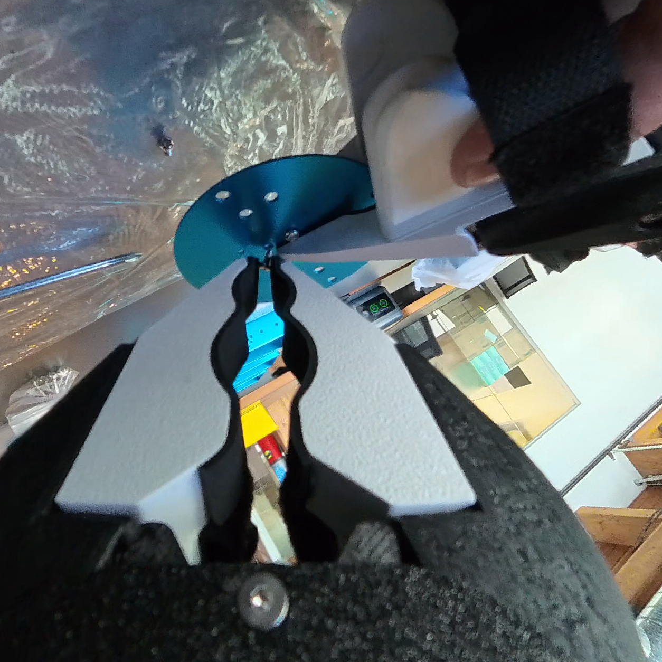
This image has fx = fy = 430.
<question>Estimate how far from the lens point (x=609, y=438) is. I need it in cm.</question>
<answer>~541.0 centimetres</answer>
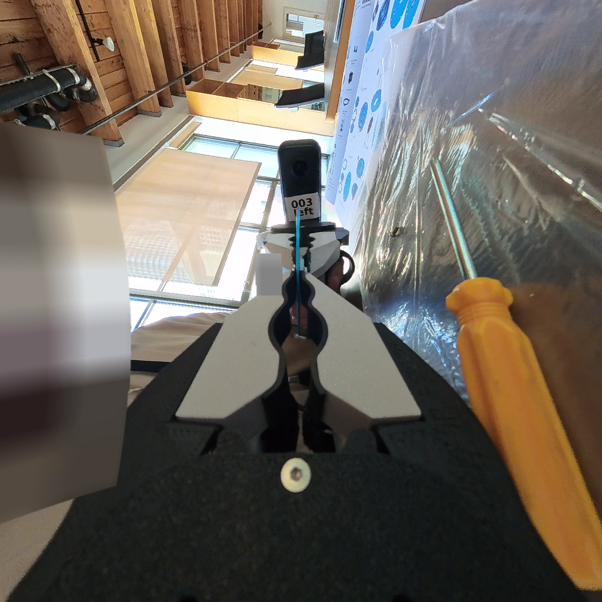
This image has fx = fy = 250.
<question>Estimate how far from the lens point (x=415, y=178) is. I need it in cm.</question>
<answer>~15.4 centimetres</answer>
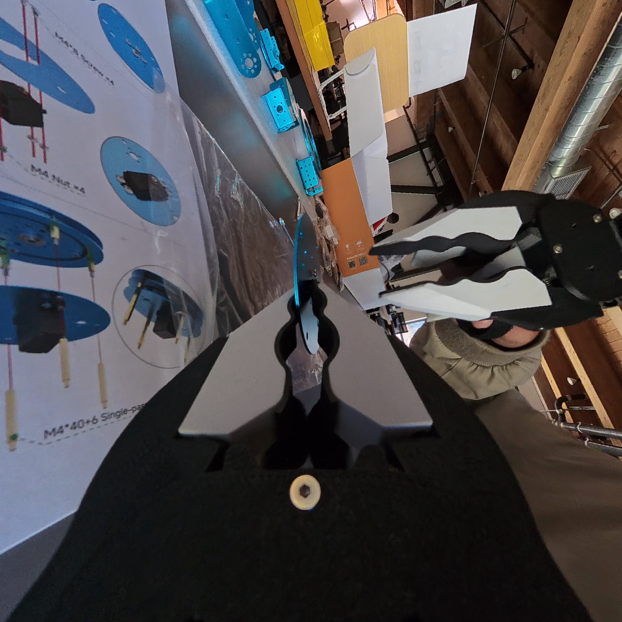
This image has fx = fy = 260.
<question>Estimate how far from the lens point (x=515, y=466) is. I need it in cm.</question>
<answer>~28.6 centimetres</answer>
